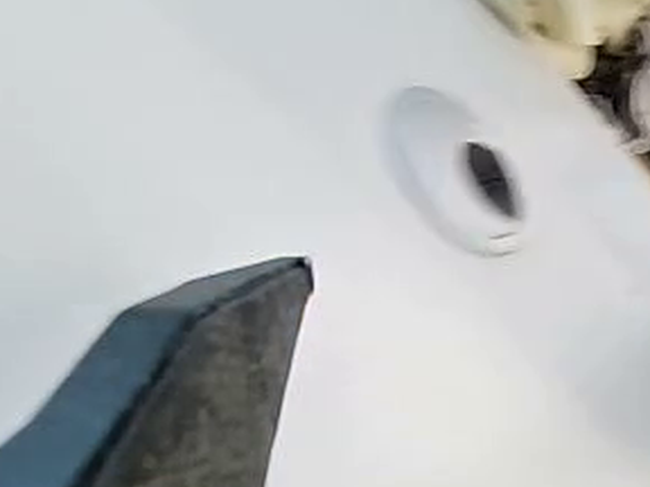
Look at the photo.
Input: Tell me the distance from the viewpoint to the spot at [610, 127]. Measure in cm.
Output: The depth is 33.3 cm.
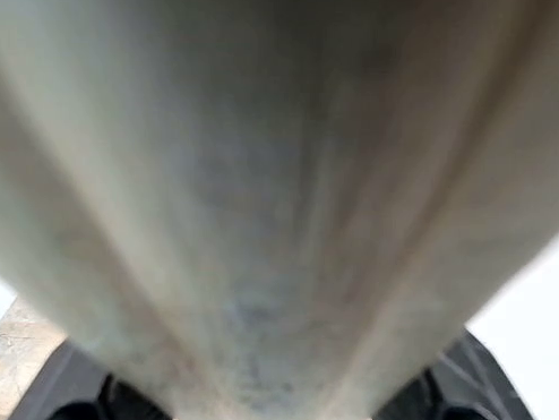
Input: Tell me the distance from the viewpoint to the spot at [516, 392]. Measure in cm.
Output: The depth is 5.6 cm.
